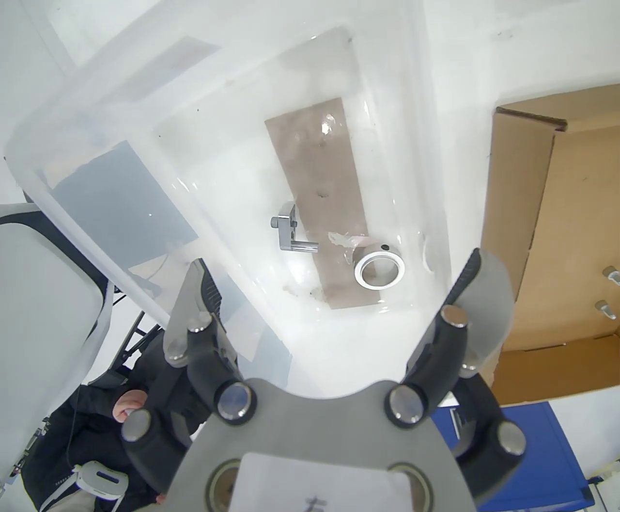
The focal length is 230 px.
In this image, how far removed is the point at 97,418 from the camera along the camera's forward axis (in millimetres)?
688

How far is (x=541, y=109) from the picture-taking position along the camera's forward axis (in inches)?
5.06

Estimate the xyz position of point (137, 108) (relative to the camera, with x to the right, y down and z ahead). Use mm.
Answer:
(-138, -101, 164)

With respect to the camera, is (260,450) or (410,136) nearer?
(260,450)

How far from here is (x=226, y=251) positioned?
0.788 feet

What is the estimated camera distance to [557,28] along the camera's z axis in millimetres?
125

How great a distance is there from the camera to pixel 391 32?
0.14 m

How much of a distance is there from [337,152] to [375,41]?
7.0cm

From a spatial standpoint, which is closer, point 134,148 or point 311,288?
point 134,148

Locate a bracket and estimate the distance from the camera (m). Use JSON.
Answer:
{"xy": [291, 232], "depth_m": 0.200}

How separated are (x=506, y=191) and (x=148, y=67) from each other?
27.1cm

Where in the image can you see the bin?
(97,121)

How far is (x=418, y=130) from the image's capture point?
166 mm

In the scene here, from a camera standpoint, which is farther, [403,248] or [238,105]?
[403,248]

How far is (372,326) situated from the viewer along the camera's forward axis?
29.5cm

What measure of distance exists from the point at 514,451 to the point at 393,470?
0.04 metres

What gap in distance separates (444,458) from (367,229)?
179 millimetres

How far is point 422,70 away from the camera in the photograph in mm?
146

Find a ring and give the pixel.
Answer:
(379, 267)

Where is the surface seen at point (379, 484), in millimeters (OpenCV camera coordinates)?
(12, 49, 43)
